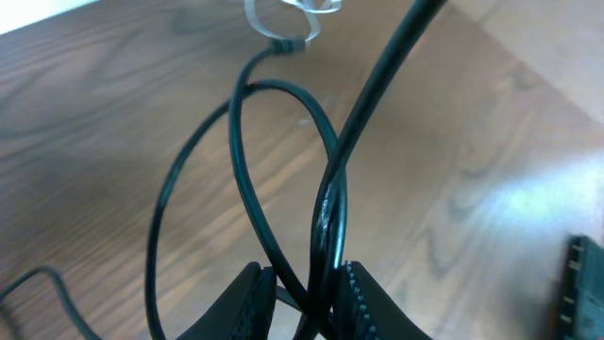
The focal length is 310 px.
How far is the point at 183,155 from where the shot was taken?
0.34m

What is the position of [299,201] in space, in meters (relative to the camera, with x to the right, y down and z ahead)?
(-0.006, 0.037, 0.366)

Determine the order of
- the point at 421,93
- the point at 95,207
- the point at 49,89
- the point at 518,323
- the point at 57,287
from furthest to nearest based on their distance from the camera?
the point at 421,93, the point at 518,323, the point at 49,89, the point at 95,207, the point at 57,287

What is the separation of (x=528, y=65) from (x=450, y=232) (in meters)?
0.51

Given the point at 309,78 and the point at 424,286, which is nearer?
the point at 424,286

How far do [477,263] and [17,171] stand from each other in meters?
0.53

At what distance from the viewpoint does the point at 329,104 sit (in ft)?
1.47

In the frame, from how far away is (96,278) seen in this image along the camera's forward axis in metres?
0.27

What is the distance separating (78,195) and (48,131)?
0.08 meters

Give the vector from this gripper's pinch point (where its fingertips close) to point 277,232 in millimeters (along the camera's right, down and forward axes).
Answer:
(-28, 36, 247)

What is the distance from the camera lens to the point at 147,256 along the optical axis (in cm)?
28.6

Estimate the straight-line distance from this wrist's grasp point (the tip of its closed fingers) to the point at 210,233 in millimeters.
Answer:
246

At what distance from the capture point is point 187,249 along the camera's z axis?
0.31m

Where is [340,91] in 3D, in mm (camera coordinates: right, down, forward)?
(54, -120, 465)

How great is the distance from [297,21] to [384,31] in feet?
0.56

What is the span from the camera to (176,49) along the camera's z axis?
1.325 ft

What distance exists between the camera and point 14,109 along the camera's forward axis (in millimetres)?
311

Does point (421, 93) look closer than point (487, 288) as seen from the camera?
No

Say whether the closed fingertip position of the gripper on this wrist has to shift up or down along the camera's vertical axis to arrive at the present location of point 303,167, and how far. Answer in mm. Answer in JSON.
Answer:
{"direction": "up", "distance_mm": 37}

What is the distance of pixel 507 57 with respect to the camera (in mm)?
669

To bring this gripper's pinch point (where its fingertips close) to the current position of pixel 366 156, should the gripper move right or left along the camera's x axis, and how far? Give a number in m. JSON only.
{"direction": "right", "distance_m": 0.087}

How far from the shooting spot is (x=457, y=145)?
495 mm

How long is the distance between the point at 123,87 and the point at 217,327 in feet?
1.25

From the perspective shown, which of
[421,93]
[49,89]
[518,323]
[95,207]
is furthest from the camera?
[421,93]

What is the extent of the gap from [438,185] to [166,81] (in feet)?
1.30

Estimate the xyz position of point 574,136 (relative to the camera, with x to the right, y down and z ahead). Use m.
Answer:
(0.549, -0.068, 0.617)

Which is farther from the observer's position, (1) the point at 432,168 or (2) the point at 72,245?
(1) the point at 432,168
